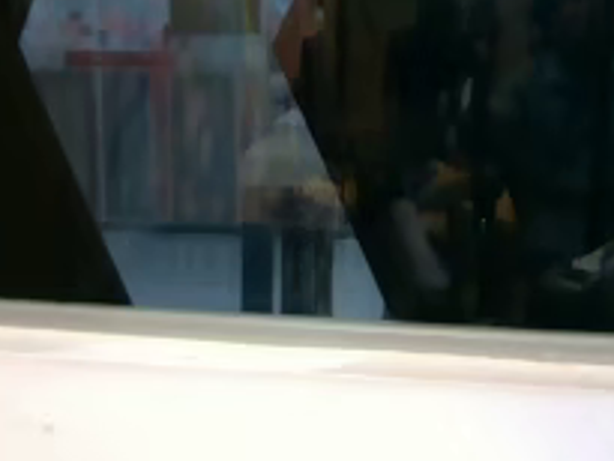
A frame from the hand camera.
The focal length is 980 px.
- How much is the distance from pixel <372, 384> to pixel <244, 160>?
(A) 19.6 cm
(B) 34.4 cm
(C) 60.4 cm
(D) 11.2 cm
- (A)
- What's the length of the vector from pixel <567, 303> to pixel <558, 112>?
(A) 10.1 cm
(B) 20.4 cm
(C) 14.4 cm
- (C)
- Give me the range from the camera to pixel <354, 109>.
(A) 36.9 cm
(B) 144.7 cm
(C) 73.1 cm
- (C)
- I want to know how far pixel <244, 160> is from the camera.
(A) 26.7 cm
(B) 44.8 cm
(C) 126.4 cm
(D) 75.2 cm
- (D)
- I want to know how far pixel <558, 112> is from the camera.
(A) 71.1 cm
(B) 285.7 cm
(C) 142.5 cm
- (A)
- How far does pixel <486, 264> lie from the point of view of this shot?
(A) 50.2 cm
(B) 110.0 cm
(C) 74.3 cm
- (C)
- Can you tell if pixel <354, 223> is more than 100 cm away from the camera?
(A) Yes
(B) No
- (B)
